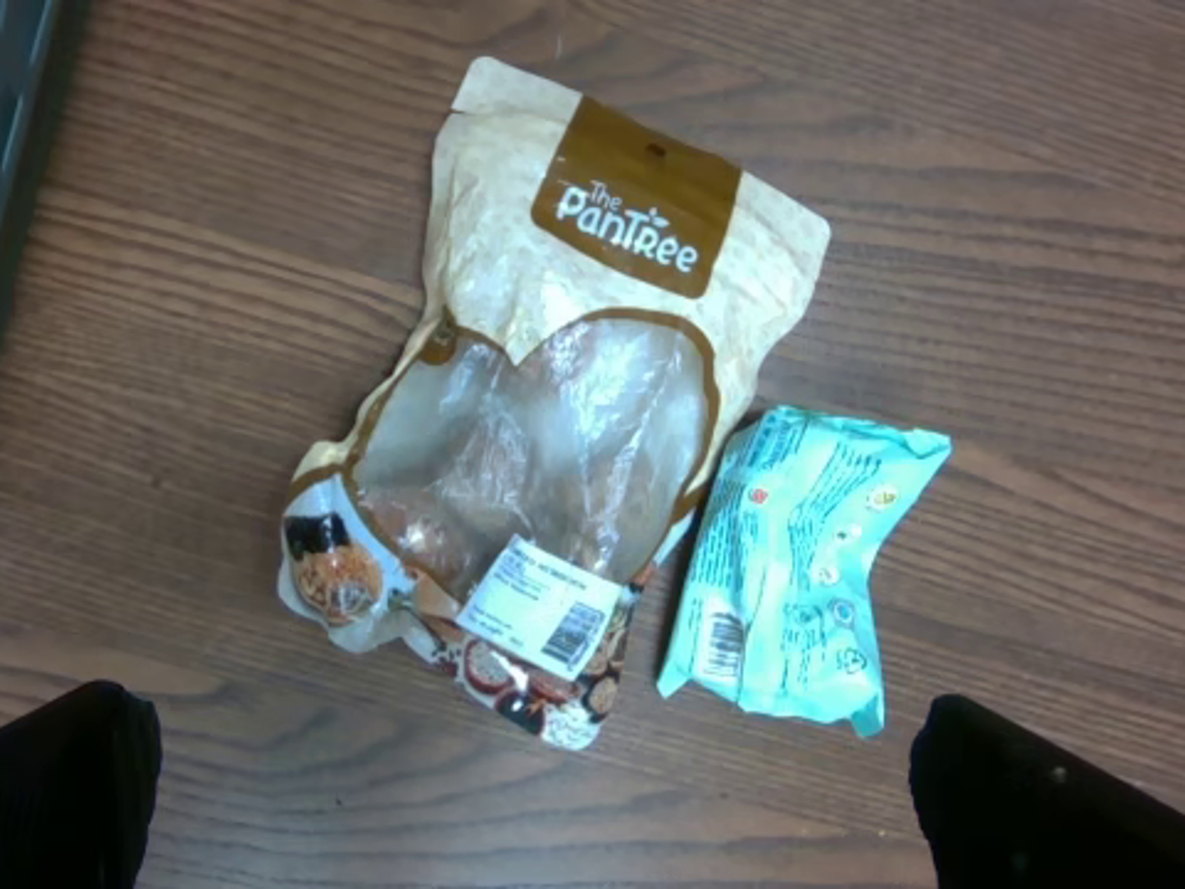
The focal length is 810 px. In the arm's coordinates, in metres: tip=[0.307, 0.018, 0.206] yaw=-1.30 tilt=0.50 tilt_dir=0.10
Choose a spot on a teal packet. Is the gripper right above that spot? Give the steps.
Teal packet: at (825, 477)
Spot straight below the gripper: (475, 562)
Gap right in the image ≈ 0.124 m
Gap up in the image ≈ 0.031 m
Image right, in the arm's axes = (cos(yaw), sin(yaw)) = (cos(-1.30), sin(-1.30)) = (0.267, -0.964)
Image up, in the arm's axes = (-sin(yaw), cos(yaw)) = (0.964, 0.267)
Move = gap right * image right + gap up * image up = 0.124 * (0.267, -0.964) + 0.031 * (0.964, 0.267) = (0.063, -0.111) m
Goal = tip + move = (0.307, 0.018) + (0.063, -0.111) = (0.370, -0.093) m
Distance to move = sqrt(0.063^2 + (-0.111)^2) = 0.128 m
Lined up (within 0.02 m)? 0.128 >= 0.02, so no
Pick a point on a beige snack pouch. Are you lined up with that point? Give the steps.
Beige snack pouch: at (485, 522)
Spot straight below the gripper: (475, 562)
Gap right in the image ≈ 0.003 m
Gap up in the image ≈ 0.014 m
Image right, in the arm's axes = (cos(yaw), sin(yaw)) = (cos(-1.30), sin(-1.30)) = (0.267, -0.964)
Image up, in the arm's axes = (-sin(yaw), cos(yaw)) = (0.964, 0.267)
Move = gap right * image right + gap up * image up = 0.003 * (0.267, -0.964) + 0.014 * (0.964, 0.267) = (0.014, 0.001) m
Goal = tip + move = (0.307, 0.018) + (0.014, 0.001) = (0.321, 0.019) m
Distance to move = sqrt(0.014^2 + 0.001^2) = 0.014 m
Lined up (within 0.02 m)? 0.014 < 0.02, so yes
